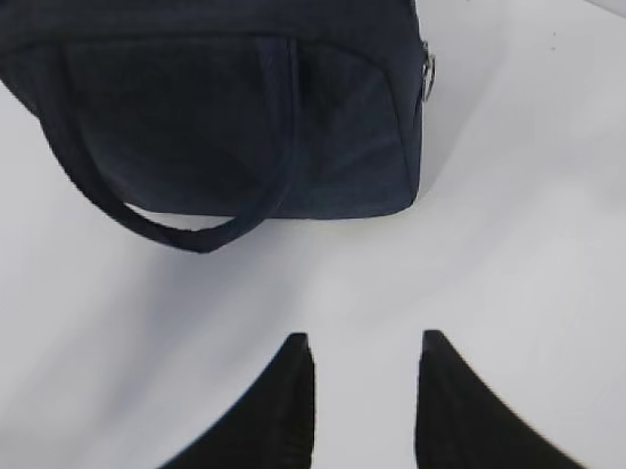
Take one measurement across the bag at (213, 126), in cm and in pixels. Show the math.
Actual span ≈ 17.4 cm
Endpoints: (42, 126), (420, 126)
Span in the image = 420 − 42 = 378 px
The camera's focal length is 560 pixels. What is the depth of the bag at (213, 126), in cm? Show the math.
Distance from the camera = focal length × actual span / span in the image = 560 × 17.4 / 378 = 25.8 cm
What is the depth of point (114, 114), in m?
0.250
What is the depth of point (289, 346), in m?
0.110
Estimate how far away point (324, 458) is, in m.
0.364
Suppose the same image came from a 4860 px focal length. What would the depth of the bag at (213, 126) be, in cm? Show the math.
Distance from the camera = focal length × actual span / span in the image = 4860 × 17.4 / 378 = 223.7 cm
